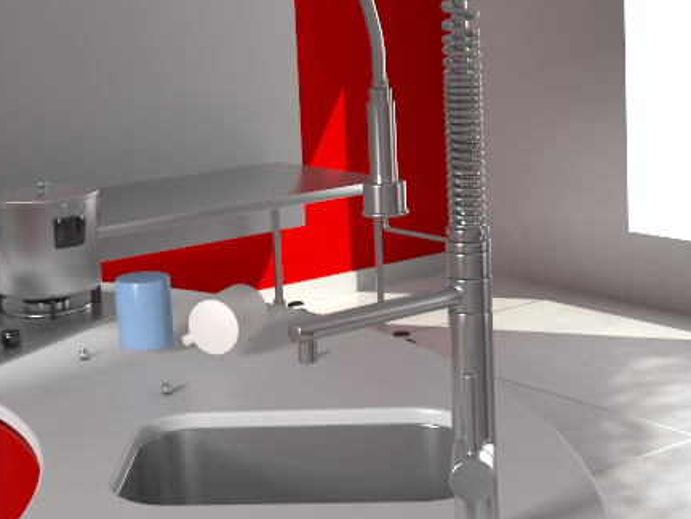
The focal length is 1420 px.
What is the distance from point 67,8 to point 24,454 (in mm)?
3367

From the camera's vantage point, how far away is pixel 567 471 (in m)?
1.59

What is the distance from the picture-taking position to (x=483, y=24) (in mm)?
6308

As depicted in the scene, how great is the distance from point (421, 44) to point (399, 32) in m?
0.14

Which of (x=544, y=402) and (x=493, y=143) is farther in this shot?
(x=493, y=143)

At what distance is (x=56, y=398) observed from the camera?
1905 mm

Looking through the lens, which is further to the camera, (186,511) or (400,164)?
(400,164)

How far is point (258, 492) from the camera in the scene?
1.84m

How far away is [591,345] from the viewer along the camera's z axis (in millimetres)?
5339

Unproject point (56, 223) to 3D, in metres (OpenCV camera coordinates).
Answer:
(-0.47, -0.06, 2.27)

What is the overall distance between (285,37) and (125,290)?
3.62 m

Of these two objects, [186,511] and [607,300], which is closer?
[186,511]

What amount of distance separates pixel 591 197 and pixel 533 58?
25.5 inches

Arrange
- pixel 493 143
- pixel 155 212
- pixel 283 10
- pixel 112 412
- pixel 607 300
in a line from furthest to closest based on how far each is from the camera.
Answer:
pixel 493 143 > pixel 607 300 > pixel 283 10 > pixel 155 212 > pixel 112 412

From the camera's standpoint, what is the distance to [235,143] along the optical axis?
215 inches

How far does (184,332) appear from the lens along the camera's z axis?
222 cm

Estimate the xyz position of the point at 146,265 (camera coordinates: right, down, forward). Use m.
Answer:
(-0.79, 0.02, 5.63)

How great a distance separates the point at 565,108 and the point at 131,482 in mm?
4559

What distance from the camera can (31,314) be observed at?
233 centimetres

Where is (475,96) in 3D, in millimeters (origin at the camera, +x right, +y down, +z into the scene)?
(117, -147, 1293)

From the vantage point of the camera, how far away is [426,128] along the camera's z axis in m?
6.45

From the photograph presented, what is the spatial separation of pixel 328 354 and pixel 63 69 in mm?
3149

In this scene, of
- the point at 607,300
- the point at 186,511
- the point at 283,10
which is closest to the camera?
the point at 186,511
